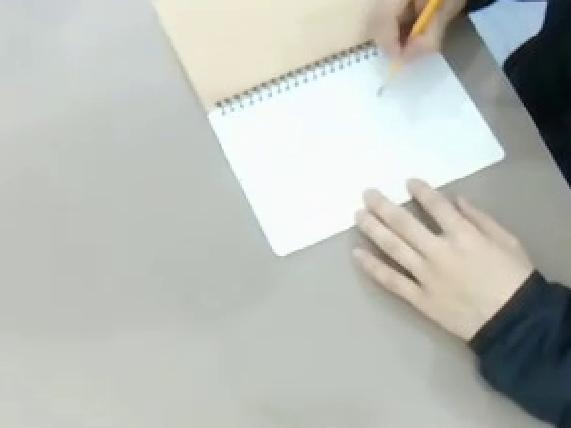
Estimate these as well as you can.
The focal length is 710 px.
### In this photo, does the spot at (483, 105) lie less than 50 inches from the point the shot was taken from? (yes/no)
yes

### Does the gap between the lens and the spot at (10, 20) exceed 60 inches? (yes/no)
no

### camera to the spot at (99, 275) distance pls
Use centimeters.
54.3

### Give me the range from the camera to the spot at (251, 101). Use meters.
0.598

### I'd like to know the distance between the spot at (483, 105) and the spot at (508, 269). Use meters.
0.168

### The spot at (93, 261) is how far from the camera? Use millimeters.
548

